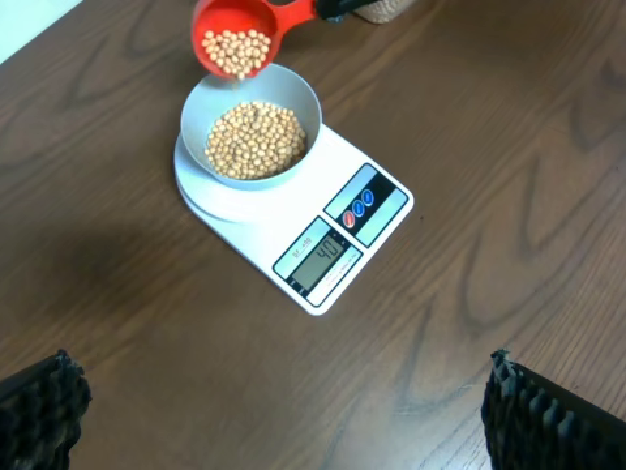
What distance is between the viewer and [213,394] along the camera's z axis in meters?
0.366

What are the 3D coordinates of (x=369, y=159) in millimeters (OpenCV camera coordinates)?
(55, -74, 422)

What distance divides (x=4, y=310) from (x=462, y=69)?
54.0 cm

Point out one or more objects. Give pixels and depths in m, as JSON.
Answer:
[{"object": "scoop", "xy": [235, 35], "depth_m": 0.317}]

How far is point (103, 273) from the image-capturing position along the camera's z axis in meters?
0.396

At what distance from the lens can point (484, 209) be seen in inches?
17.13

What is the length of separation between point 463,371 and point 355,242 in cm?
14.9

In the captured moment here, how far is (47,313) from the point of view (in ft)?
1.250

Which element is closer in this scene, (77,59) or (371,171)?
(371,171)

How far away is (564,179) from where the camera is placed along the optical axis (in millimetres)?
450

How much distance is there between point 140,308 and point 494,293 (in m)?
0.333

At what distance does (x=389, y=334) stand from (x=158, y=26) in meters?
0.439

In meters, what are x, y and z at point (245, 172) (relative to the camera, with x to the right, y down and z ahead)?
(-0.062, -0.056, 0.383)

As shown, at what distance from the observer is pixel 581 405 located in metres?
0.075

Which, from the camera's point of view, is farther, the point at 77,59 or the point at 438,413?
the point at 77,59

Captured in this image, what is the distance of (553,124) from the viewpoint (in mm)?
471

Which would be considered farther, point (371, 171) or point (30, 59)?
point (30, 59)

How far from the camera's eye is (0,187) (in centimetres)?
42.0
